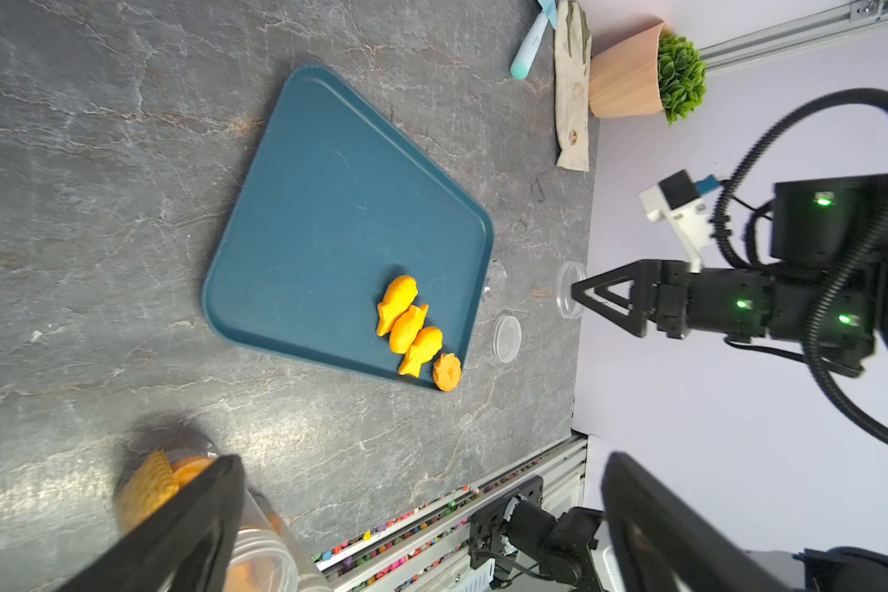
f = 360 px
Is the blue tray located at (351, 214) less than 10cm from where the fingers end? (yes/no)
No.
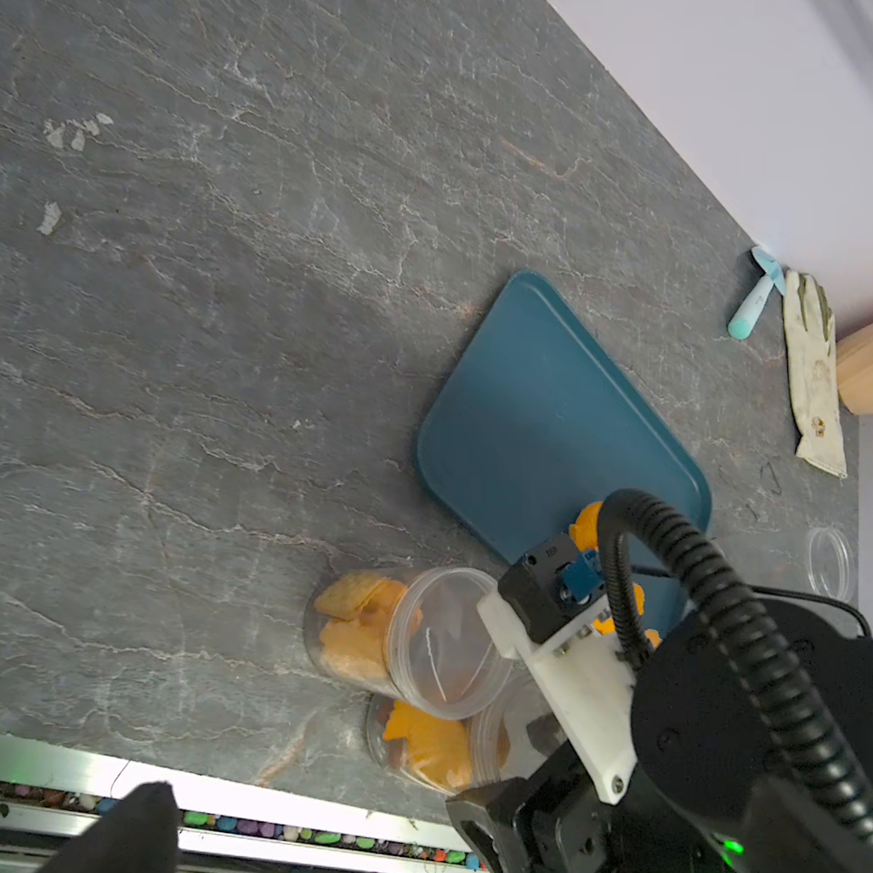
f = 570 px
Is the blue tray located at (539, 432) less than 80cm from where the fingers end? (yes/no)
Yes.
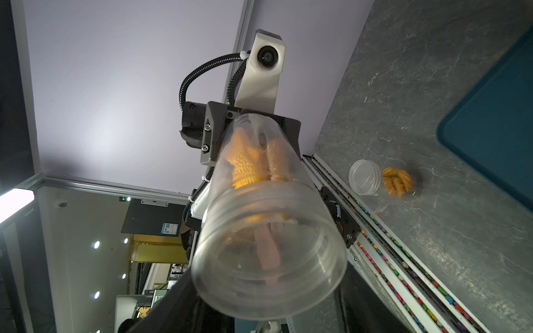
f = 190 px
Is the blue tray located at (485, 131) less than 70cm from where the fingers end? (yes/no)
Yes.
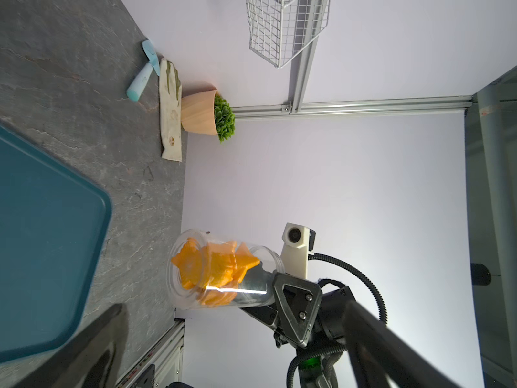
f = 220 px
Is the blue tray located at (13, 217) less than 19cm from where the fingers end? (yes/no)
No.
